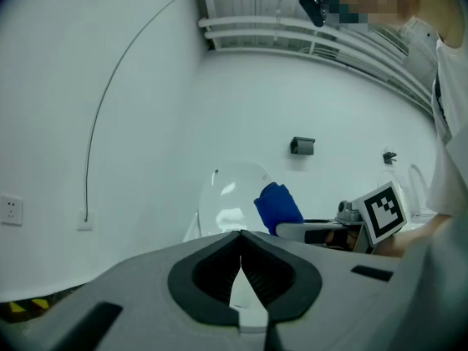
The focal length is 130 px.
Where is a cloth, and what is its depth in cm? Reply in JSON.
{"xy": [278, 205], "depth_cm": 19.4}
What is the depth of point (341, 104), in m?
1.060
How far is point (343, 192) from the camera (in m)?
0.836
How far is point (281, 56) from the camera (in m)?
1.338
